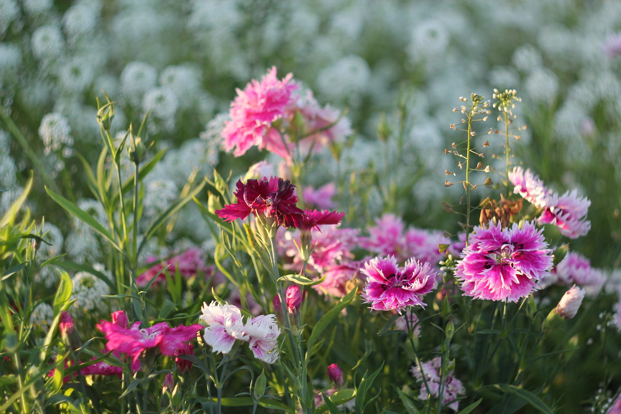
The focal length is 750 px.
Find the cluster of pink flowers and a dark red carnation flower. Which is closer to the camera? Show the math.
Cluster of pink flowers: pixel (277, 108), depth: about 45.4 cm
Dark red carnation flower: pixel (265, 202), depth: about 36.0 cm
Depths: 36.0 < 45.4
Answer: dark red carnation flower
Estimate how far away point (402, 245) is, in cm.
48.3
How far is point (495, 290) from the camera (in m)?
0.360
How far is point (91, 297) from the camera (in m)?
0.469
